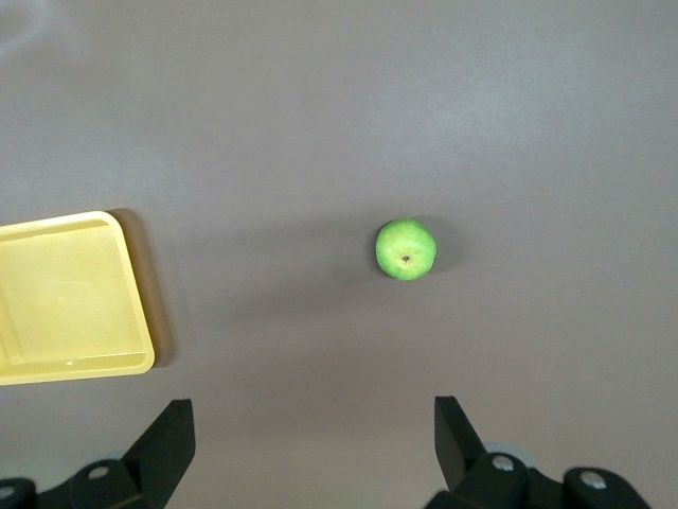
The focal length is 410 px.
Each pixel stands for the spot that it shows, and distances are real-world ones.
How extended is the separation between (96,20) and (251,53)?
229 millimetres

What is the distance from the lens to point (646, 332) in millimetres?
544

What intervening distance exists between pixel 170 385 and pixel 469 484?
67.9 cm

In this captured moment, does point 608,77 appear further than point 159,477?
Yes

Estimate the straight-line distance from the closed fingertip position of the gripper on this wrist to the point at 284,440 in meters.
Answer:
0.565

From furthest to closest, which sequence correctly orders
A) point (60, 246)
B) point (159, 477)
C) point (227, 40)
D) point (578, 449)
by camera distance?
1. point (60, 246)
2. point (578, 449)
3. point (227, 40)
4. point (159, 477)

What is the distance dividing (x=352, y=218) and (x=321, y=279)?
0.326 feet

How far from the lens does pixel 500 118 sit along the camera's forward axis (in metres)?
0.514

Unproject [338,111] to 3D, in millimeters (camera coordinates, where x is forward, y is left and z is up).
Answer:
(542, 4, 191)

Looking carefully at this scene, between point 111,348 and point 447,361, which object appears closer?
point 447,361

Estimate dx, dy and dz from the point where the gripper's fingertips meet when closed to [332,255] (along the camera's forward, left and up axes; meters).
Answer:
(0.423, 0.003, 0.061)

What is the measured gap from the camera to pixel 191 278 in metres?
0.629

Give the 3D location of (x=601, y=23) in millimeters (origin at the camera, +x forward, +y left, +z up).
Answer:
(476, -304, 272)

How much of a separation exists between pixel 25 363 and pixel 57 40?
0.530 meters

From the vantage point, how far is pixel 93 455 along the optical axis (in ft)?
2.412

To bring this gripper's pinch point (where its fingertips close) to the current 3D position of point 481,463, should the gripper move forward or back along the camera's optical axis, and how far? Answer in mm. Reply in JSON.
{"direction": "back", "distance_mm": 58}

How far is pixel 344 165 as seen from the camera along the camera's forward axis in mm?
557

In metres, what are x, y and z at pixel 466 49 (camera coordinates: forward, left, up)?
(0.503, -0.155, 0.255)

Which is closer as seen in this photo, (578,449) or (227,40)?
(227,40)

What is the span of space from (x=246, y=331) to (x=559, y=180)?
490mm

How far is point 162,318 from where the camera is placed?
0.651m

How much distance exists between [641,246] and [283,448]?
601 millimetres

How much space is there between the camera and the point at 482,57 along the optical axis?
502 mm

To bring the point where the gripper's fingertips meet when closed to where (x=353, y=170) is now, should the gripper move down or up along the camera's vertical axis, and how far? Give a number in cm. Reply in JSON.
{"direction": "up", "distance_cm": 17.6}

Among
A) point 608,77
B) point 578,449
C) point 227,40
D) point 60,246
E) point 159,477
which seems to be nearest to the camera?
point 159,477

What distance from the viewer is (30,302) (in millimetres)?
679

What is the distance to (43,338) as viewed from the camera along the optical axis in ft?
2.267
